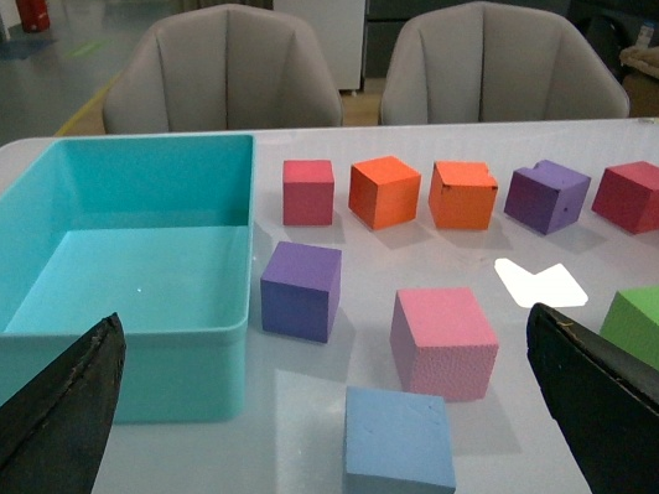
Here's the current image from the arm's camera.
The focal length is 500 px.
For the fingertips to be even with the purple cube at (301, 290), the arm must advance 0.24 meters.
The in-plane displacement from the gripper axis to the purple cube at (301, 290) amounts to 0.02 meters to the right and 0.19 meters down.
